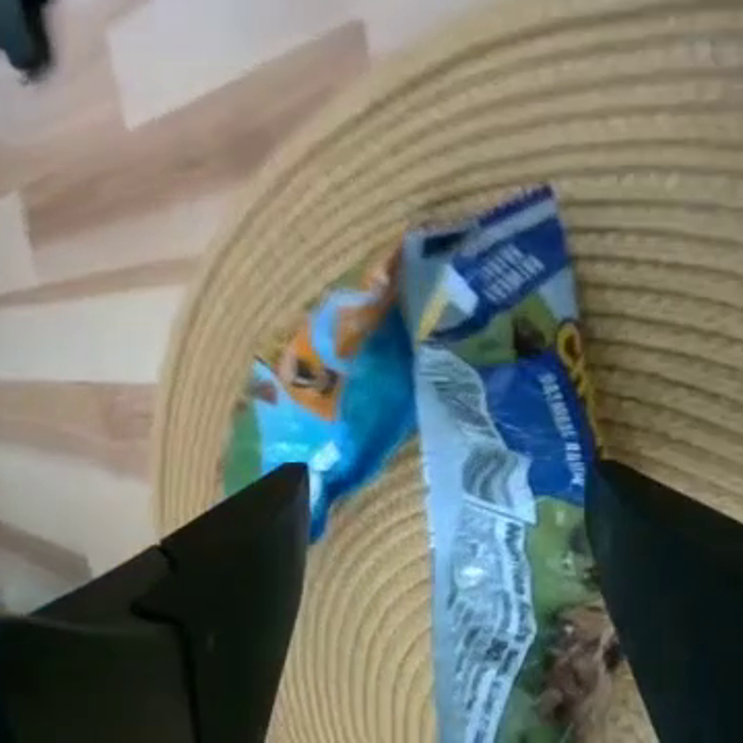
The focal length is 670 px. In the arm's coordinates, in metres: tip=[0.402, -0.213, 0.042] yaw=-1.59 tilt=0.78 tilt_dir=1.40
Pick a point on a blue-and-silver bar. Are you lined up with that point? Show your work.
Blue-and-silver bar: pixel (494, 393)
Spot straight below the gripper: (527, 460)
Error right in the image ≈ -0.007 m
Error up in the image ≈ 0.012 m
Image right, in the arm's axes = (cos(yaw), sin(yaw)) = (cos(-1.59), sin(-1.59)) = (-0.019, -1.000)
Image up, in the arm's axes = (-sin(yaw), cos(yaw)) = (1.000, -0.019)
Move = error right × image right + error up × image up = -0.007 × (-0.019, -1.000) + 0.012 × (1.000, -0.019) = (0.012, 0.007) m
Target = tip + move = (0.402, -0.213) + (0.012, 0.007) = (0.414, -0.206) m
Distance to move = √(0.012² + 0.007²) = 0.014 m
Lined up (within 0.02 m)? 0.014 < 0.02, so yes
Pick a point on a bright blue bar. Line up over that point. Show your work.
Bright blue bar: pixel (327, 403)
Spot straight below the gripper: (527, 460)
Error right in the image ≈ -0.050 m
Error up in the image ≈ 0.003 m
Image right, in the arm's axes = (cos(yaw), sin(yaw)) = (cos(-1.59), sin(-1.59)) = (-0.019, -1.000)
Image up, in the arm's axes = (-sin(yaw), cos(yaw)) = (1.000, -0.019)
Move = error right × image right + error up × image up = -0.050 × (-0.019, -1.000) + 0.003 × (1.000, -0.019) = (0.004, 0.050) m
Target = tip + move = (0.402, -0.213) + (0.004, 0.050) = (0.406, -0.163) m
Distance to move = √(0.004² + 0.050²) = 0.050 m
Already lined up (within 0.02 m)? 0.050 ≥ 0.02, so no
